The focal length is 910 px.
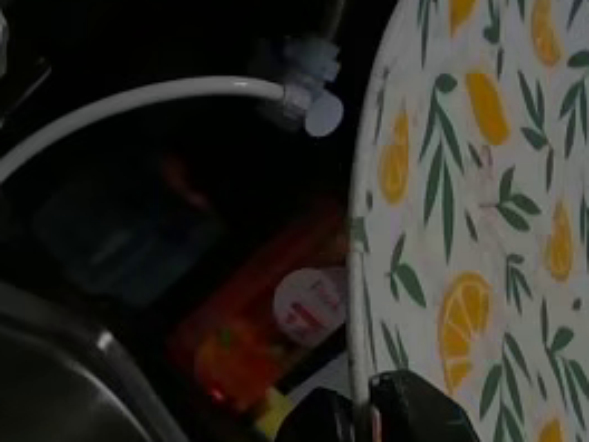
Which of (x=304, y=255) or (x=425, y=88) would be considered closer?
(x=425, y=88)

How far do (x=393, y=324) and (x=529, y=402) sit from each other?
55 mm

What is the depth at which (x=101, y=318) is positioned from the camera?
0.686 m

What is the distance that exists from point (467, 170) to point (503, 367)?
35mm

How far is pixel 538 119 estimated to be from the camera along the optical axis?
187mm

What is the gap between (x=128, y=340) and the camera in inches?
27.61

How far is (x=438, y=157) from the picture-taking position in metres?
0.150

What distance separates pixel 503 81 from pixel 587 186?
0.042m

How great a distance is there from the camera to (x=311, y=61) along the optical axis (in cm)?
54.6

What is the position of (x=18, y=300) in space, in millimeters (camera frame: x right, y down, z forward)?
(-180, 52, 589)

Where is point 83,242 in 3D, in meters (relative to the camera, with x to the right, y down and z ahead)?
(-0.152, 0.016, 0.655)

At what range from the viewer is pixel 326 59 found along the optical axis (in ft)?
1.809

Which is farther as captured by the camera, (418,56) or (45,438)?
(45,438)

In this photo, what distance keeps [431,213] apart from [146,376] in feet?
1.852

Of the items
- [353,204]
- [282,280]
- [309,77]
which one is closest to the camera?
[353,204]

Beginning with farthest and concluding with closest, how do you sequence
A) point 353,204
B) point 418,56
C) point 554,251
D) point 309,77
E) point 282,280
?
point 282,280, point 309,77, point 554,251, point 418,56, point 353,204

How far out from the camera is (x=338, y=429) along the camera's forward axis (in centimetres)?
9.3

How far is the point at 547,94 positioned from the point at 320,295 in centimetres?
53.4

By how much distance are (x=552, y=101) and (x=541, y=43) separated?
1.2 cm

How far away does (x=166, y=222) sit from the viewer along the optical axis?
0.659m

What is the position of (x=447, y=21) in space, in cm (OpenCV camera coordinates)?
(2.6, -3.4, 15.6)

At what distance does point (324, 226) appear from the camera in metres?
0.708

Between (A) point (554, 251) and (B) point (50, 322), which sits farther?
(B) point (50, 322)
